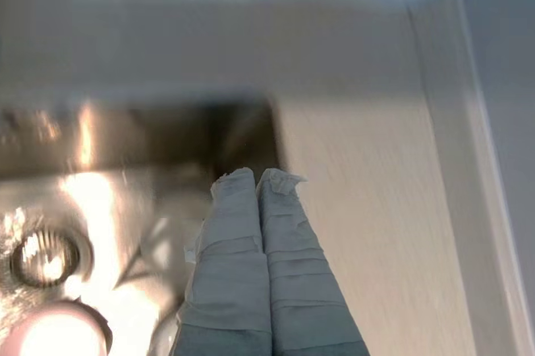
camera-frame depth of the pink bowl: 481 millimetres
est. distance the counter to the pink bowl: 411 millimetres
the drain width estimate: 90 millimetres
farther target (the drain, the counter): the drain
